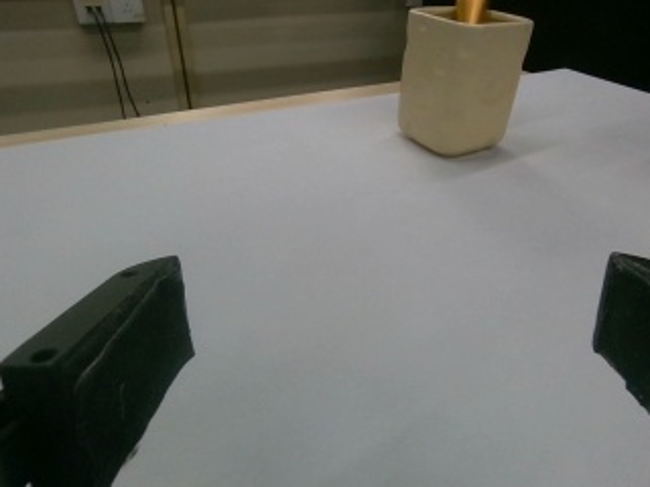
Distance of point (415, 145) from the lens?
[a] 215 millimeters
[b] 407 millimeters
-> [b]
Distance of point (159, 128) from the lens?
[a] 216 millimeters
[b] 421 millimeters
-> [b]
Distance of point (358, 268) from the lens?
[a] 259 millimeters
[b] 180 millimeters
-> [a]
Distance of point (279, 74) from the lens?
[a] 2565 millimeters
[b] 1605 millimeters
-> [b]
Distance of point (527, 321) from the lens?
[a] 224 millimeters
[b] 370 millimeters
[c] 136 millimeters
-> [a]
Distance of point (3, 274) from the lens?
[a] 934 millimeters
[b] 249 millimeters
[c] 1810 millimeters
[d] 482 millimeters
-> [b]
